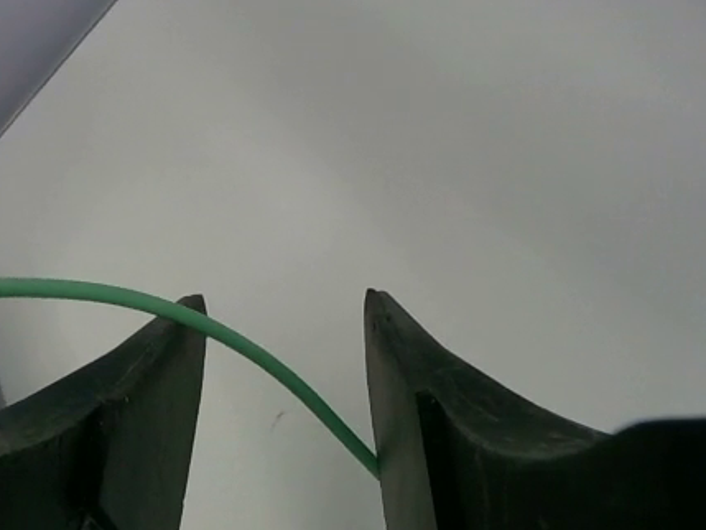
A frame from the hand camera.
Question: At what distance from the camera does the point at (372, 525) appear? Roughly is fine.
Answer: 13 in

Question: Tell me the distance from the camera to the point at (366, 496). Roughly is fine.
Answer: 14 in

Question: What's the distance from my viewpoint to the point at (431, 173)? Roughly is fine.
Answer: 15 in

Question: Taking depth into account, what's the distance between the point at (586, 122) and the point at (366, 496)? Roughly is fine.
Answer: 9 in

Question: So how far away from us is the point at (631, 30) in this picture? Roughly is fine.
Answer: 14 in

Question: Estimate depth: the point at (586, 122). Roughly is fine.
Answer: 14 in

